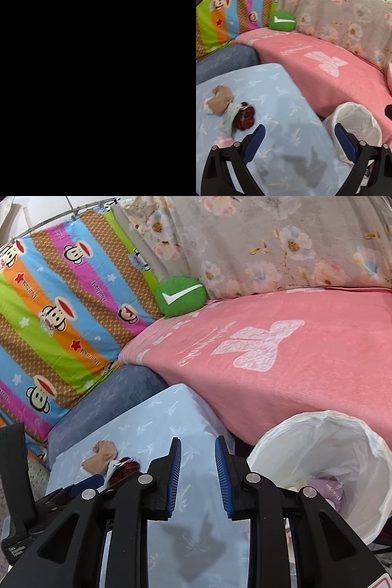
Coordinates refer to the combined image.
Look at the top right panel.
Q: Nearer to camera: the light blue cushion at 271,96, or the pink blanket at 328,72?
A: The light blue cushion
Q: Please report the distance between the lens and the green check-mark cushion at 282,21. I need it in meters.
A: ~0.826 meters
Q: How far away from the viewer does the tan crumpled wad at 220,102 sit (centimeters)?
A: ~22.0 centimeters
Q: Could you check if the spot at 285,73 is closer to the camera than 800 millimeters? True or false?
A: True
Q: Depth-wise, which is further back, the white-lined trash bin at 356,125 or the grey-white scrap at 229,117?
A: The white-lined trash bin
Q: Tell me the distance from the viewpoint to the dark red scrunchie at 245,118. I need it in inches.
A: ~9.1 inches
